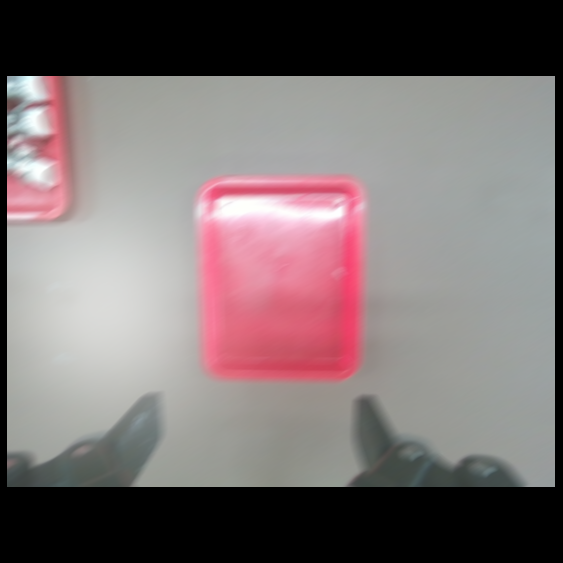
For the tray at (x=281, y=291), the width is 0.265 meters.
